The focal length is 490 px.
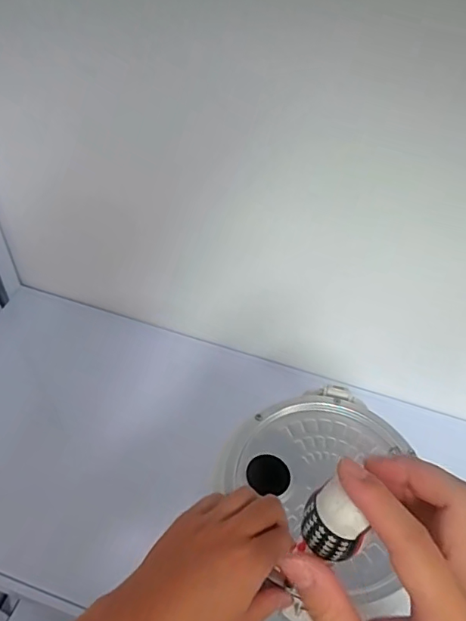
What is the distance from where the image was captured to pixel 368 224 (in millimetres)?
835

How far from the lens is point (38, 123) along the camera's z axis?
0.704m

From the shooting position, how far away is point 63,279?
861 mm

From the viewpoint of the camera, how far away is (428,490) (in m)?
0.249

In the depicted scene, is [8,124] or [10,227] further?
[10,227]

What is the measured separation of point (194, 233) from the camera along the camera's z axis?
34.90 inches

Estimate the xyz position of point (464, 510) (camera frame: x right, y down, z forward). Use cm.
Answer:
(11.2, 9.7, 23.8)

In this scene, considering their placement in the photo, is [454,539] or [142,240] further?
[142,240]

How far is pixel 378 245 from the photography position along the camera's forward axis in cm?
83.4

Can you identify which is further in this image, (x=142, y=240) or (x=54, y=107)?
(x=142, y=240)

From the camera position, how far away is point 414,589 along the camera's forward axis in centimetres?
21.8

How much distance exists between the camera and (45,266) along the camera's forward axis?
2.752ft

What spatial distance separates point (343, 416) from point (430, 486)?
10.13 inches

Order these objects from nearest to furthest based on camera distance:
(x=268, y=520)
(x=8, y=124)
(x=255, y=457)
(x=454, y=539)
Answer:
(x=454, y=539)
(x=268, y=520)
(x=255, y=457)
(x=8, y=124)

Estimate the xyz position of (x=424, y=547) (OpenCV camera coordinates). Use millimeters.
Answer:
(87, 107, 223)

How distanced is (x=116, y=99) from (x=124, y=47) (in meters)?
0.071

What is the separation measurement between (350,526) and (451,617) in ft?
0.176

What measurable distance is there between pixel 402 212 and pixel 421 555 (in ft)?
2.229

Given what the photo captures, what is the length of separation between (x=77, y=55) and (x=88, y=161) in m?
0.147

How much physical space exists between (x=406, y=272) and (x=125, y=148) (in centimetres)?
49.7

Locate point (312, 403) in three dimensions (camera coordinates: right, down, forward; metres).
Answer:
(0.081, 0.095, 0.504)

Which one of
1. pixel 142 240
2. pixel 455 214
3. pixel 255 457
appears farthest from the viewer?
pixel 142 240

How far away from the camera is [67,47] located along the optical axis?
672 mm
